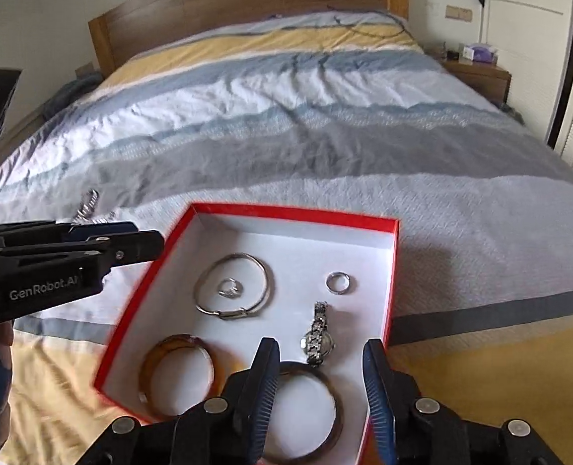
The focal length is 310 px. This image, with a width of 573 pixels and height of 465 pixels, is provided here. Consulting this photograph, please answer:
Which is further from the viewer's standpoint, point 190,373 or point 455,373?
point 190,373

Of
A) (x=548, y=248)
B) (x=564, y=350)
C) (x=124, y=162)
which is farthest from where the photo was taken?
(x=124, y=162)

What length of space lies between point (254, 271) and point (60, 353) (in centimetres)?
22.9

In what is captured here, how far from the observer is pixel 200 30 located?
4.724 feet

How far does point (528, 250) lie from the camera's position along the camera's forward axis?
0.764 feet

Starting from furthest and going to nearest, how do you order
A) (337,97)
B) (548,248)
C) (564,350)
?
(337,97) → (548,248) → (564,350)

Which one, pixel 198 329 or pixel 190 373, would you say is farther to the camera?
pixel 198 329

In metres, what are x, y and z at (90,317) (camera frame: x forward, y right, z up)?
(0.270, -0.209, -0.081)

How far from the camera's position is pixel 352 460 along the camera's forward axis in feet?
0.502

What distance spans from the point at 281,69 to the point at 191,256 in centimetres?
72.8

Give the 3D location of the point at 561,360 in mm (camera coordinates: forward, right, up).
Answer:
(152, 210, -93)

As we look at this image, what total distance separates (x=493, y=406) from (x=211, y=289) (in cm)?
24.7

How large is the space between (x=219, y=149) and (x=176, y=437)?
44.4 centimetres

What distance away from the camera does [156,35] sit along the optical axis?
1.441 meters

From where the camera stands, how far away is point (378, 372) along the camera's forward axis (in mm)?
87

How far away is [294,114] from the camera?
0.517m

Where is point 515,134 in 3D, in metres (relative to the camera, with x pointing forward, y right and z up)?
(0.403, 0.380, 0.182)

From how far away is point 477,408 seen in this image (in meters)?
0.153

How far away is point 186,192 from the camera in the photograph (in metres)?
0.386

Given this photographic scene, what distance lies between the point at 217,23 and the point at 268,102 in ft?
4.191

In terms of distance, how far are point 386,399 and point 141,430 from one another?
0.223 ft

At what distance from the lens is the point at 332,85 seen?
0.658 meters
